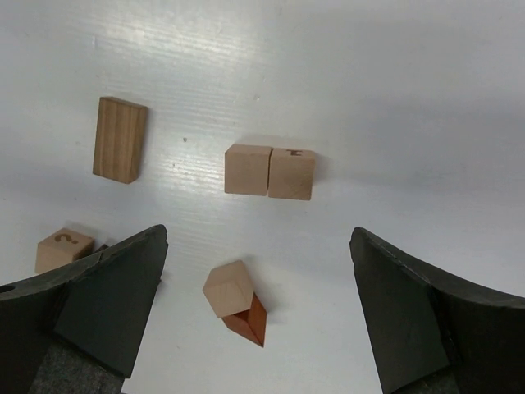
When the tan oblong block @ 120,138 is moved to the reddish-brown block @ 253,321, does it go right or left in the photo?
right
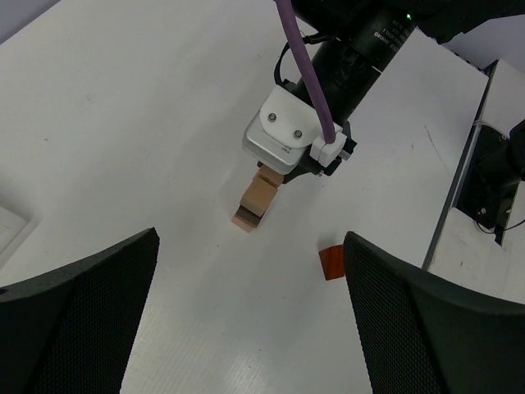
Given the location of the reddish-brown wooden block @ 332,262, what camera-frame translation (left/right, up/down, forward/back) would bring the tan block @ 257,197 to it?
right 0.101m / down 0.089m / forward 0.082m
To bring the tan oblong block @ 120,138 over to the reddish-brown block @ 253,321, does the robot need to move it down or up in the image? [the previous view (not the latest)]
down
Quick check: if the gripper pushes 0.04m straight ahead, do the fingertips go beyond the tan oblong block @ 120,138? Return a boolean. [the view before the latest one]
false
